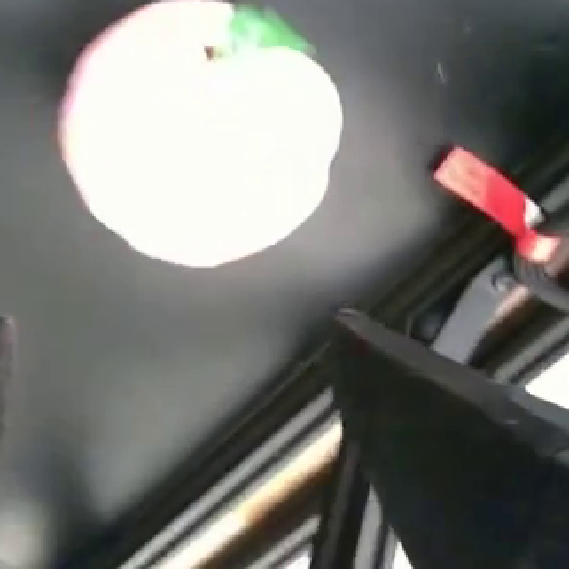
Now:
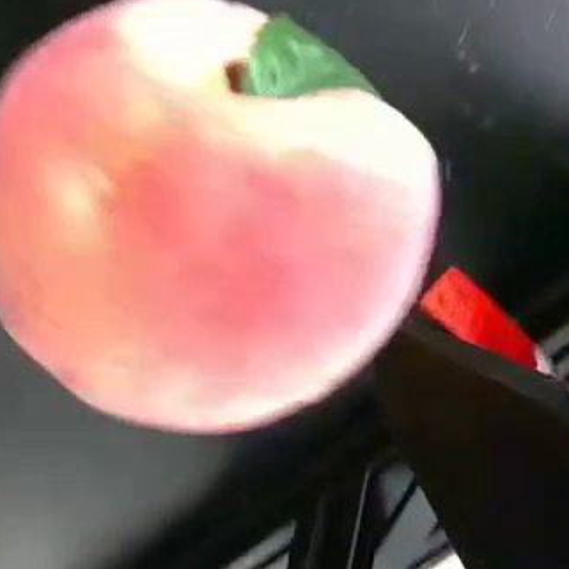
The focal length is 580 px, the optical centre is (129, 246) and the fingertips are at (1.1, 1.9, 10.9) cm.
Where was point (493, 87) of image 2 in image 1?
[468, 2]
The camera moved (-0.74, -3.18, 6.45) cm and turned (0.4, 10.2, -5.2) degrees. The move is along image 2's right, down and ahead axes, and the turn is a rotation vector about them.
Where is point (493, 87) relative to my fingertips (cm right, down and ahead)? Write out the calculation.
In image 1: (468, 2)
Lens distortion: small
Corrected for the turn = (468, 2) rotated by (-0.4, -10.2, 5.2) degrees = (359, 51)
Parallax in x = 359 − 493 = -134 px
Pixels from centre = 359 − 129 = 230 px
Depth = (focal length × move right − pixels from centre × move ahead) ÷ parallax = (580 × (-0.74) − 230 × 6.45) ÷ (-134) = (-429.2 − 1483.5) ÷ (-134) = -1912.7 ÷ (-134) = 14.3 cm
Right of the camera = (x − centre x) × depth ÷ focal length = (493 − 129) × 14.3 ÷ 580 = 9.0 cm
Down from the camera = (y − centre y) × depth ÷ focal length = (87 − 246) × 14.3 ÷ 580 = -3.9 cm
From the fingertips = (right, down, depth) − fingertips = (9.0, -3.9, 14.3) − (1.1, 1.9, 10.9) = (7.9, -5.8, 3.4) cm
Between the fingers? no
